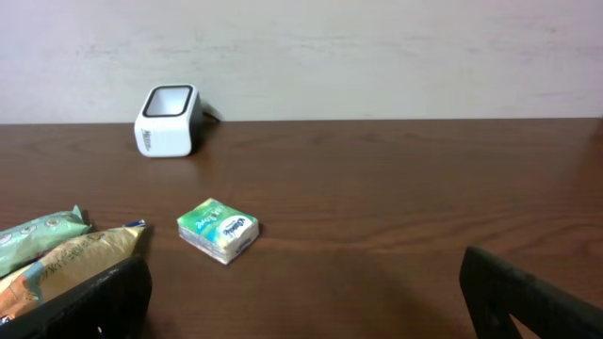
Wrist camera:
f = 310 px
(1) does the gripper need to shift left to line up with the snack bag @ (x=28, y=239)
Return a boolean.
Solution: True
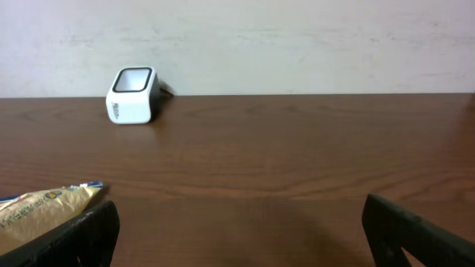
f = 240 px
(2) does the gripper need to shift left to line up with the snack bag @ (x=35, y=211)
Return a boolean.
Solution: True
